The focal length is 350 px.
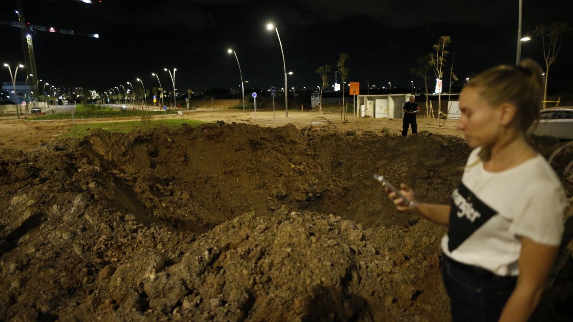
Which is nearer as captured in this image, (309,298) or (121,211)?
(309,298)

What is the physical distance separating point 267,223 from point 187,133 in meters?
8.90

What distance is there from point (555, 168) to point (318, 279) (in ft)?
18.9

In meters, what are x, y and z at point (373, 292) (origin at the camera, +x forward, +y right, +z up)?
(3.63, 0.91, -1.38)

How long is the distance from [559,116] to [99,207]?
15316 millimetres

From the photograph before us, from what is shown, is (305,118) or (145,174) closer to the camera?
(145,174)

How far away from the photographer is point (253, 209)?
8312 mm

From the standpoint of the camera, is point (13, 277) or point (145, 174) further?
point (145, 174)

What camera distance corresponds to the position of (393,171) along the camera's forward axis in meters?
8.77

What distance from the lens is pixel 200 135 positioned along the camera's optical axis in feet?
39.6

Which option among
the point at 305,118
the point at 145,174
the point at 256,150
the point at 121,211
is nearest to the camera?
the point at 121,211

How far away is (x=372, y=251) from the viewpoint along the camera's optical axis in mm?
4102

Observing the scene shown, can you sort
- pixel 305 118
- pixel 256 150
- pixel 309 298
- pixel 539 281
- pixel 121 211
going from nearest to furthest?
pixel 539 281, pixel 309 298, pixel 121 211, pixel 256 150, pixel 305 118

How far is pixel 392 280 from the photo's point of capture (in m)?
3.72

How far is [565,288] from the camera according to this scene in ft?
8.20

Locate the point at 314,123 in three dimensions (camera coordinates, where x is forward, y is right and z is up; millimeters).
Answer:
(20609, 1668, 2229)

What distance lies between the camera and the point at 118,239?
4961 millimetres

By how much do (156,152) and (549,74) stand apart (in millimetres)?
86511

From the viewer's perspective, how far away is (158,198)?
8.11 metres

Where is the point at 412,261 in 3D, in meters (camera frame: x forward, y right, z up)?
(3.86, 1.41, -1.13)

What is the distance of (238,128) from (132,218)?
7278mm

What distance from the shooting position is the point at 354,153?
10844 millimetres

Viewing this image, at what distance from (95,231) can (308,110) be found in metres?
40.2
